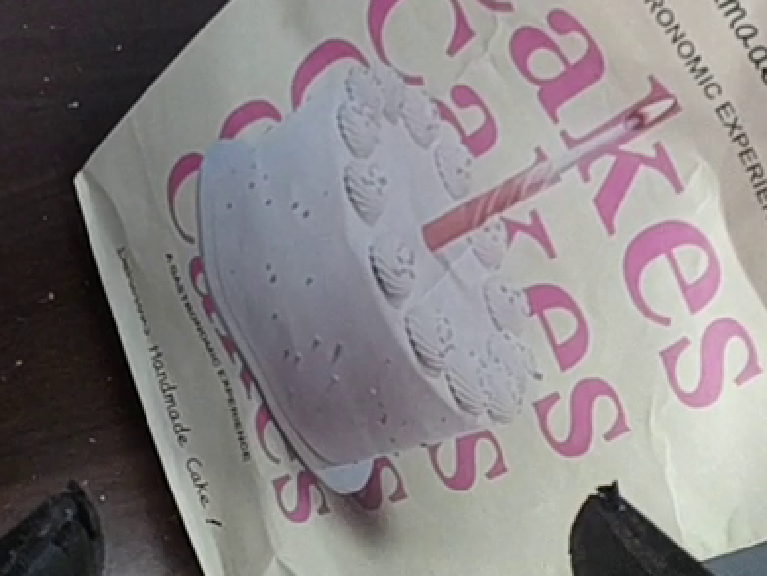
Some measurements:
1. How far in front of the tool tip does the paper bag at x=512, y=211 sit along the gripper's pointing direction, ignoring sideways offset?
3.1 in
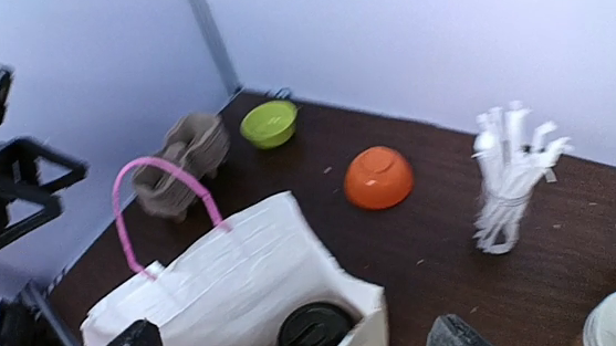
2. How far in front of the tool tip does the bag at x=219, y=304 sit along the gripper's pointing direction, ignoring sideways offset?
7.0 in
